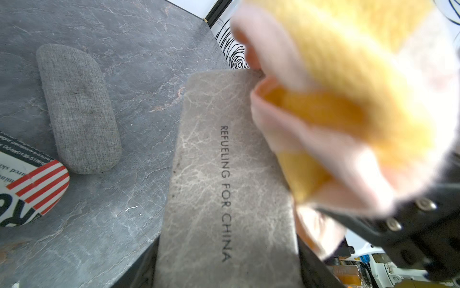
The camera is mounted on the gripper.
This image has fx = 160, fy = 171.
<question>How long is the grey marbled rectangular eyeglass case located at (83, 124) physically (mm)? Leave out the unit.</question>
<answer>159</answer>
